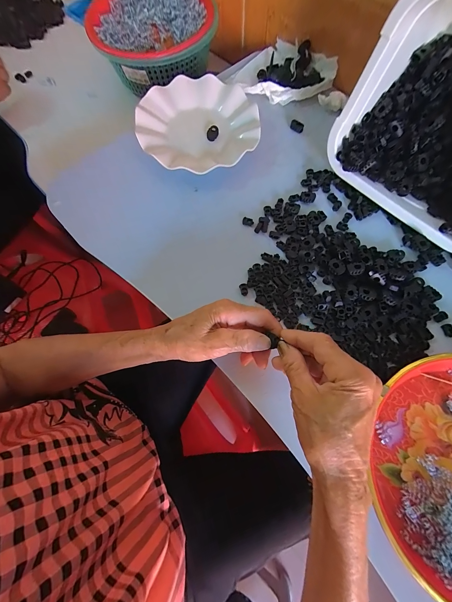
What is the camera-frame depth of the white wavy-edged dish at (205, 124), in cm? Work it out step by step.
Opposite edges: (135, 124), (260, 124)
True size across the view ~ 19.3 cm
Apparent size = 260 - 135 = 125 px
Focal length ~ 260 px
Depth = focal length * true size / apparent size = 260 * 19.3 / 125 = 40.1 cm
